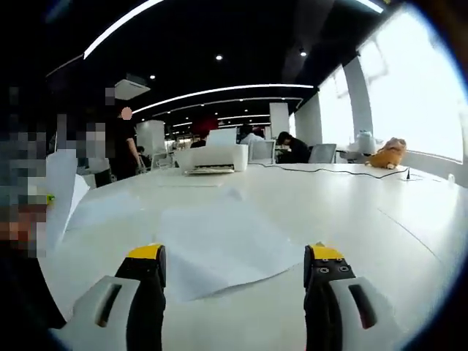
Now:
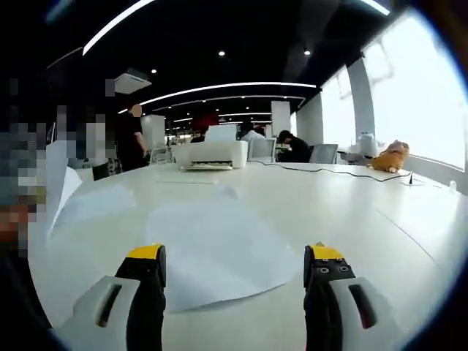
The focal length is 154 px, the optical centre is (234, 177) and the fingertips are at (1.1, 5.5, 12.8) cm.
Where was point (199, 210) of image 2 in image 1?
[205, 212]
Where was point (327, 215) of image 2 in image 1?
[327, 214]
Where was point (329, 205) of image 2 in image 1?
[329, 203]
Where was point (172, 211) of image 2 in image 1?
[179, 214]
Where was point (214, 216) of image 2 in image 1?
[220, 217]
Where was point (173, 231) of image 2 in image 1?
[182, 231]
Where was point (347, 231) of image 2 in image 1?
[347, 229]
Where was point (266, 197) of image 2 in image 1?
[268, 197]
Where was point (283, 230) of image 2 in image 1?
[284, 227]
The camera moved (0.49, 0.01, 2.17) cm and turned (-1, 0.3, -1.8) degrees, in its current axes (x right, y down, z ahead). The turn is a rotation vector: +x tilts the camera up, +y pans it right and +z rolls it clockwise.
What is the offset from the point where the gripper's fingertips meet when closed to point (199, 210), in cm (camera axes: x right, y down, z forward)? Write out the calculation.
Same point in image 1: (205, 212)
Lens distortion: small
With the camera's turn undone = (205, 212) rotated by (1, -0.3, 1.8) degrees = (203, 208)
Shift in x = 203 - 199 = 4 px, too small to triangulate
Depth ≈ 30.2 cm
Right of the camera ≈ -7.1 cm
Down from the camera ≈ 6.7 cm
From the fingertips = (right, down, depth) - fingertips = (-7.1, 6.7, 30.2) - (1.1, 5.5, 12.8) = (-8.2, 1.2, 17.4) cm
Would the fingertips close on that exact spot? no
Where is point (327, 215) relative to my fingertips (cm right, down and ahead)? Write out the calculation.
Same point in image 1: (327, 214)
Lens distortion: too large to triangulate
Depth ≈ 24.7 cm
Right of the camera ≈ 17.5 cm
Down from the camera ≈ 7.1 cm
From the fingertips = (right, down, depth) - fingertips = (17.5, 7.1, 24.7) - (1.1, 5.5, 12.8) = (16.4, 1.6, 11.9) cm
Would the fingertips close on that exact spot? no
